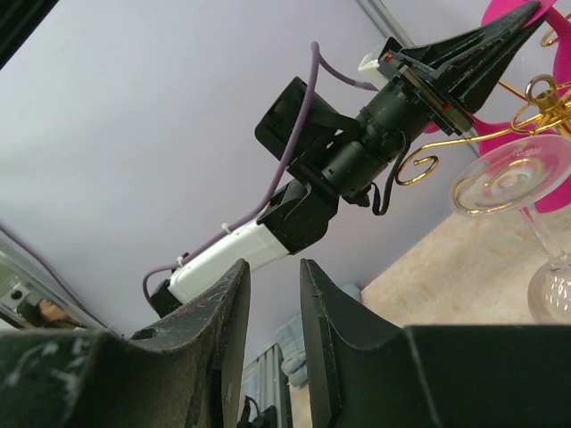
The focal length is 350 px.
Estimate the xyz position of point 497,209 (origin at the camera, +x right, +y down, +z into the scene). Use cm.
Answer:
(11.5, -0.4, 18.8)

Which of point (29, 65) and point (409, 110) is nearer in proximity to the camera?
point (409, 110)

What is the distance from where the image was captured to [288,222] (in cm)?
36.5

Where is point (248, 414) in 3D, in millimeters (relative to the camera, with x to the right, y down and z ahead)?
(-78, 418, 734)

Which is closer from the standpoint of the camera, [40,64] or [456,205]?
[456,205]

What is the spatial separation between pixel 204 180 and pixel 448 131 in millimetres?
631

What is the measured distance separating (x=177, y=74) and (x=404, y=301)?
2.253 ft

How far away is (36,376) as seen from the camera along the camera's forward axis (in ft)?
0.10

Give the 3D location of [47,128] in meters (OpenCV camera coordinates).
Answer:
(-0.540, -0.200, 0.785)

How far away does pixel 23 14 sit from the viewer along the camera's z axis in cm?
240.6

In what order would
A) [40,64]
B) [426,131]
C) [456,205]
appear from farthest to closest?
[40,64], [426,131], [456,205]

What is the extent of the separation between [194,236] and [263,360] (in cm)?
40.0

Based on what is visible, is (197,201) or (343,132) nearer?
(343,132)

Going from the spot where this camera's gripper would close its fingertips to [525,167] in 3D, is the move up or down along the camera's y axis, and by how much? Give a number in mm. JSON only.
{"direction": "up", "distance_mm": 47}

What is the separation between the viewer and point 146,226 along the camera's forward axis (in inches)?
33.97

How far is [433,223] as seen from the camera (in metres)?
0.90

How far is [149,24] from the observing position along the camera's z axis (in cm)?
72.8

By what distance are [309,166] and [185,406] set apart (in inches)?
11.85

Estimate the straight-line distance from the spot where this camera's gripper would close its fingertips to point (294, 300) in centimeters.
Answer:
83.4

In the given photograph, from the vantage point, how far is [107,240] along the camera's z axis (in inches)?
34.28

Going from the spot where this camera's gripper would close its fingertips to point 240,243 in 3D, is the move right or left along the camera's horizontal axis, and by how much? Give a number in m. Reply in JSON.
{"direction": "left", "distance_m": 0.049}

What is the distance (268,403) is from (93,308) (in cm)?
52.6

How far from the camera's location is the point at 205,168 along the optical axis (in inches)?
32.41

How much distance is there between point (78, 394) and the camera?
30 millimetres

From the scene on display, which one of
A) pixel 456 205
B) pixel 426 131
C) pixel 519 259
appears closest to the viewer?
pixel 456 205

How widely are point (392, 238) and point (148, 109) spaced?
66.7cm

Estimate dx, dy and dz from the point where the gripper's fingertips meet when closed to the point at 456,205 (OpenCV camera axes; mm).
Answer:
(113, -27, 72)
